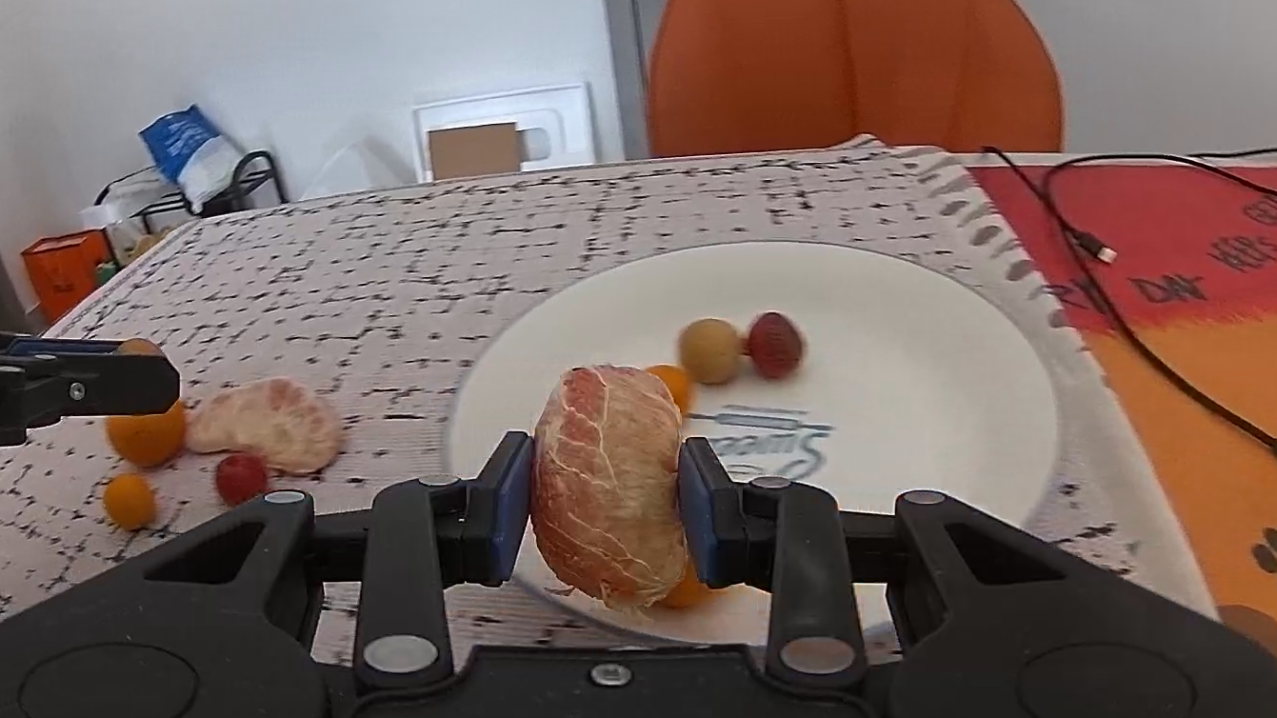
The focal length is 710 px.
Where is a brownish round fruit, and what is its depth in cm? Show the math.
Location: (709, 344)
Opposite edges: (709, 318), (709, 385)
Size in the image = 385 - 318 = 67 px
Physical size: about 2.6 cm
Depth = focal length * physical size / size in the image = 710 * 2.6 / 67 = 27.6 cm
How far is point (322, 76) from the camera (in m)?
1.77
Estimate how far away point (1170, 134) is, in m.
0.76
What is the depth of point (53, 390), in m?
0.15
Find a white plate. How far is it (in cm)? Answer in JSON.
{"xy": [915, 388], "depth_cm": 25.1}
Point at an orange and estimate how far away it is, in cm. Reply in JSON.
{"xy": [143, 439], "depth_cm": 26.9}
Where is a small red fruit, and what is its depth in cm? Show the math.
Location: (772, 344)
Opposite edges: (761, 316), (788, 375)
Size in the image = sqrt((788 - 761)^2 + (375 - 316)^2) = 65 px
Physical size: about 2.6 cm
Depth = focal length * physical size / size in the image = 710 * 2.6 / 65 = 28.4 cm
